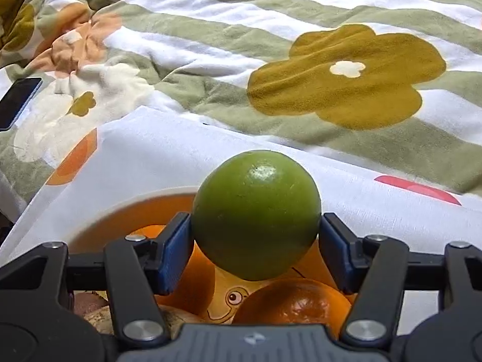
What's the z-distance of the green citrus fruit from the camera?
1) 7.1 centimeters 2) 12.5 centimeters 3) 21.9 centimeters
-> 2)
Am I right that the green citrus fruit is wider than 9 centimeters?
1) No 2) Yes
-> 1)
